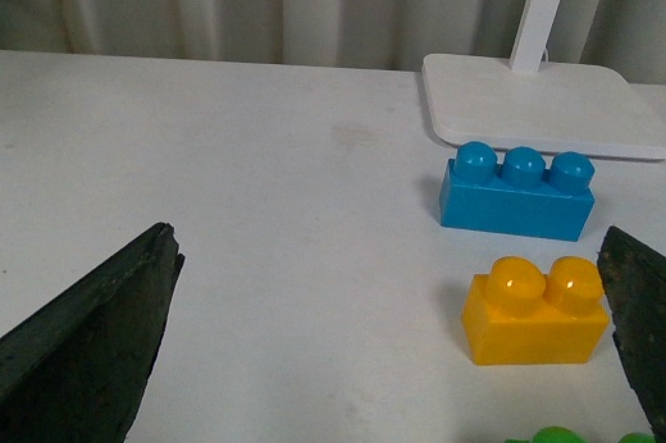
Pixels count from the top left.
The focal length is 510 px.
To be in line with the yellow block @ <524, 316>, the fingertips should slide 3 inches right.
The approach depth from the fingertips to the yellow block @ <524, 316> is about 4 inches.
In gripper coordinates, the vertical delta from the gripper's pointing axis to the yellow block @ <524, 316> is 5 inches down.
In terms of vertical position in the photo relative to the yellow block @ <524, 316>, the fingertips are further up.
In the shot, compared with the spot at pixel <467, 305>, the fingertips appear higher.
